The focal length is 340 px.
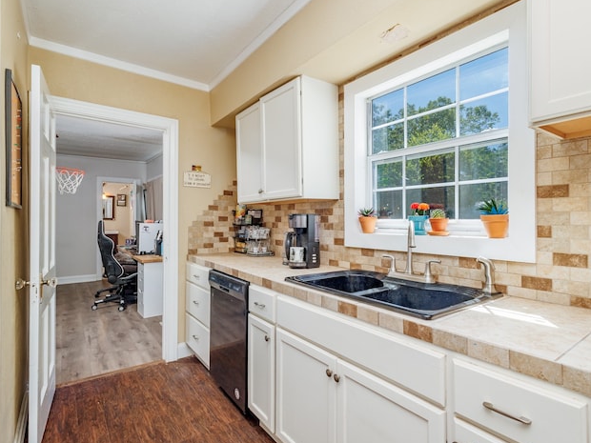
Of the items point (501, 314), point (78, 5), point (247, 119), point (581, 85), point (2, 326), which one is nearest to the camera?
point (581, 85)

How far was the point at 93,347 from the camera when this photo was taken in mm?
3187

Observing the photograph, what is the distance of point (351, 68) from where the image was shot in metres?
2.01

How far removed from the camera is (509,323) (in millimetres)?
1052

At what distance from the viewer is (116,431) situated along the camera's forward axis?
194 cm

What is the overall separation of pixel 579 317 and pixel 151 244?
4.90 m

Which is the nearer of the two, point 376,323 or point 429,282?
point 376,323

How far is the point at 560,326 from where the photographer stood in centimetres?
102

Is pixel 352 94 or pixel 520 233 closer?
pixel 520 233

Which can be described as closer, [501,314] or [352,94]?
[501,314]

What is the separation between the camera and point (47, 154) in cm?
199

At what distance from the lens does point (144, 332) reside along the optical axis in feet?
11.9

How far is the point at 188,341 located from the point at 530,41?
297 centimetres

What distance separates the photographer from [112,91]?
8.73 ft

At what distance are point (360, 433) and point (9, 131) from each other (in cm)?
188

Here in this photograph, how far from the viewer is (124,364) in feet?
9.22

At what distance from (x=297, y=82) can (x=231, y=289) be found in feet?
4.45

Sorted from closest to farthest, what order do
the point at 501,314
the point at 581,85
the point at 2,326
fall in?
the point at 581,85 < the point at 501,314 < the point at 2,326

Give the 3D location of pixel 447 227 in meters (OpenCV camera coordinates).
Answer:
(0.78, 0.03, 1.73)

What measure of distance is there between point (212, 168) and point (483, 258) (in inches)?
95.2

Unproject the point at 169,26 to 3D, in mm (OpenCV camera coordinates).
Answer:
(-815, -1262, 2182)

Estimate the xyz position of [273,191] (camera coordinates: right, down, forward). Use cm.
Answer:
(-16, -21, 240)

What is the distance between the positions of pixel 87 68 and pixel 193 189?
1.19m
